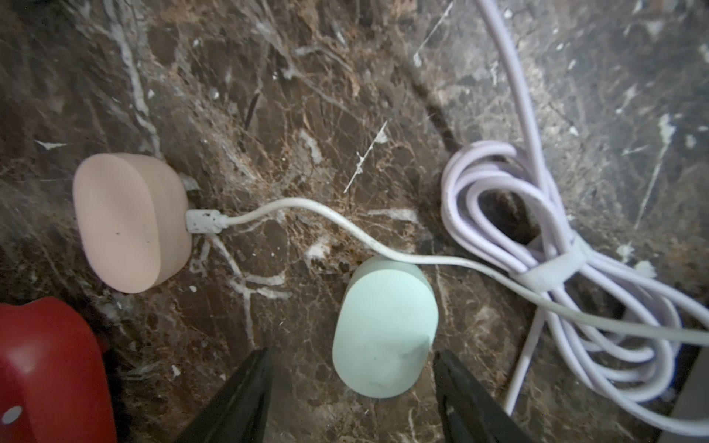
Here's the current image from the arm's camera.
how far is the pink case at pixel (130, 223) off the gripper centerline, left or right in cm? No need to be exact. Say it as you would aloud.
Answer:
Left by nine centimetres
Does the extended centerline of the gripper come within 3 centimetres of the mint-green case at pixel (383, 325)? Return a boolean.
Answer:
True
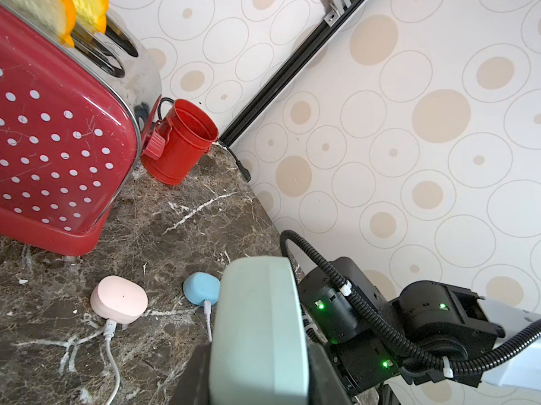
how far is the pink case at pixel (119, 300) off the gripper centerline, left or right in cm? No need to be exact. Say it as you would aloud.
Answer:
Left by fifteen centimetres
